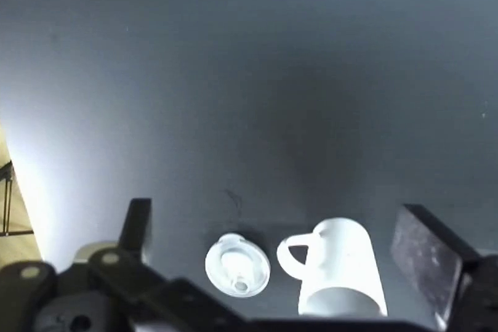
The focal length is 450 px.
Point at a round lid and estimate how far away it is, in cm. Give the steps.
Position in the image: (236, 260)
Edge pixels: (209, 249), (265, 286)
Size in the image = sqrt((265 - 209)^2 + (286 - 249)^2) = 67 px
True size: about 9.1 cm
Distance = focal length * true size / size in the image = 450 * 9.1 / 67 = 61.1 cm
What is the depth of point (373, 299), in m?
0.432
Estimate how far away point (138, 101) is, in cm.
55.0
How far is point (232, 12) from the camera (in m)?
0.471
